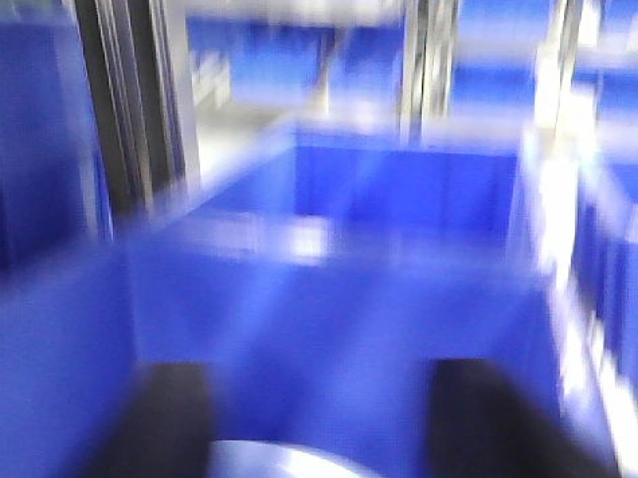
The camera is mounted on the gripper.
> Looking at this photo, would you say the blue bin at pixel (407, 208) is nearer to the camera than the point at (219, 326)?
No.
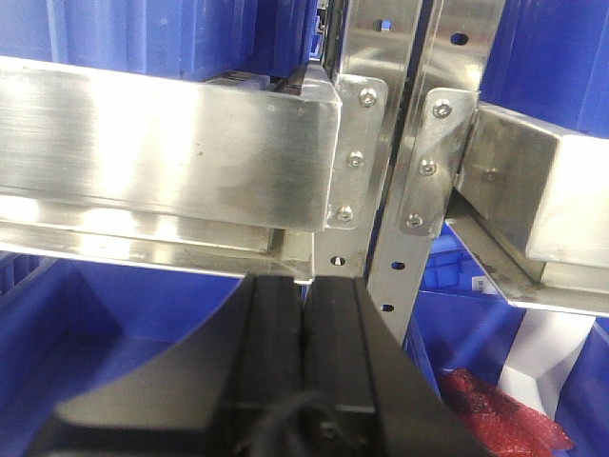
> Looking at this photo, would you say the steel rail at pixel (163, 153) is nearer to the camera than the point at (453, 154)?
Yes.
